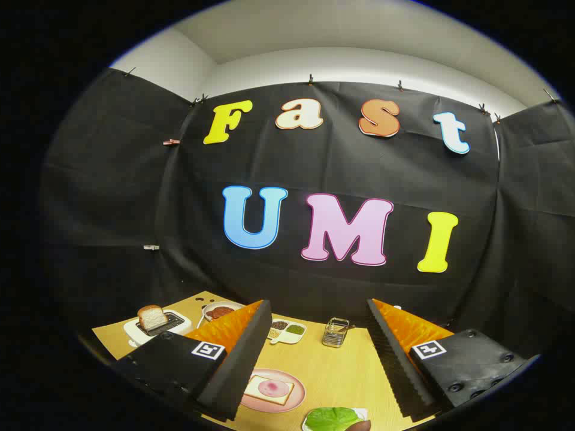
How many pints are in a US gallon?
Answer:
There are 8 pints in a US gallon.
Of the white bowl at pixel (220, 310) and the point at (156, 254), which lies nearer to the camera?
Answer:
The white bowl at pixel (220, 310)
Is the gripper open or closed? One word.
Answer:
Open
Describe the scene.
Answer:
A fisheye view shows two dark gripper fingers with orange parts reaching over a light wooden table. Food items and dishes are set out on the table, including bread and some green leaves. Behind it hangs a black cloth with colourful letters spelling "Fast UMI".
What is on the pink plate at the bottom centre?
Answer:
A slice of bread with a pink topping
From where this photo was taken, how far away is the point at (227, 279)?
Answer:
35.7 inches
